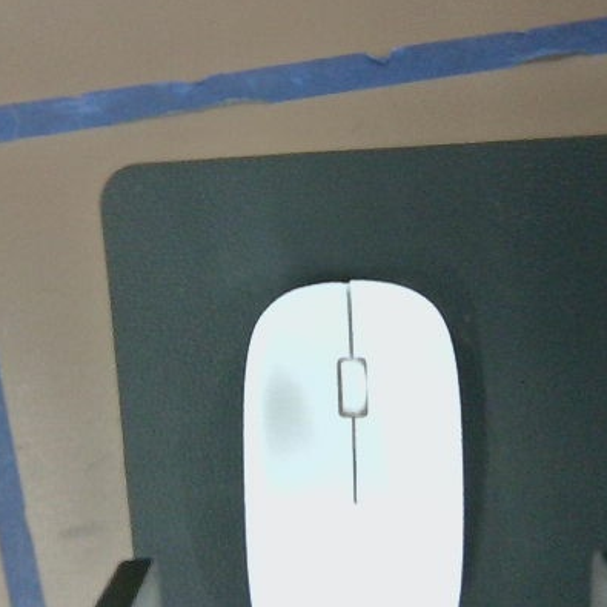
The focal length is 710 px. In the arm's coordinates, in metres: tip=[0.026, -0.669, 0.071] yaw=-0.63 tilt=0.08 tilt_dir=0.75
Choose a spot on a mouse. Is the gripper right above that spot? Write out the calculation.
Mouse: at (351, 374)
Spot straight below the gripper: (357, 508)
Gap right in the picture ≈ -0.001 m
Gap up in the picture ≈ 0.039 m
Picture right, in the arm's axes = (cos(yaw), sin(yaw)) = (cos(-0.63), sin(-0.63)) = (0.808, -0.589)
Picture up, in the arm's axes = (-sin(yaw), cos(yaw)) = (0.589, 0.808)
Move = gap right · picture right + gap up · picture up = -0.001 · (0.808, -0.589) + 0.039 · (0.589, 0.808) = (0.022, 0.032) m
New position = tip + move = (0.026, -0.669) + (0.022, 0.032) = (0.048, -0.637) m
Length of the move = √(0.022² + 0.032²) = 0.039 m
Lined up (within 0.02 m)? 0.039 ≥ 0.02, so no
